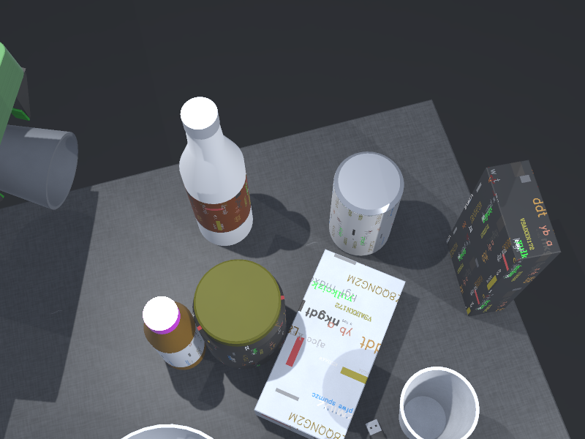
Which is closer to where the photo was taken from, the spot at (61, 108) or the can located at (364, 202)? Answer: can located at (364, 202)
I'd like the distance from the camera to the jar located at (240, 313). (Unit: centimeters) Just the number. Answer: 65.4
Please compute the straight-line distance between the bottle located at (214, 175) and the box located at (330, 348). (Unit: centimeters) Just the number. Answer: 20.4
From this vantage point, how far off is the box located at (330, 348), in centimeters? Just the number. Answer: 71.1
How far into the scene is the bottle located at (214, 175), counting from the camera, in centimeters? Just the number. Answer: 64.9
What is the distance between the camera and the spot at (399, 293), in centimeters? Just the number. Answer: 73.1
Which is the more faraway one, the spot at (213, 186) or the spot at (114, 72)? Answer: spot at (114, 72)
